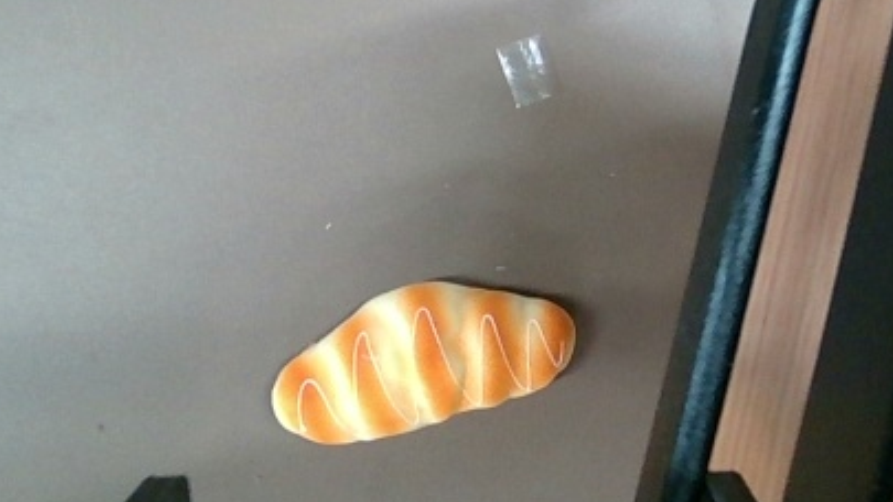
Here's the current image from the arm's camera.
the handle bar at (x=737, y=271) vertical displacement from end effector boresight, wrist camera - up 4.0 cm
the orange toy croissant at (x=424, y=362) separation from fingertips - 19.9 cm
the handle bar at (x=737, y=271) offset left or right of the jaws - right 5.0 cm
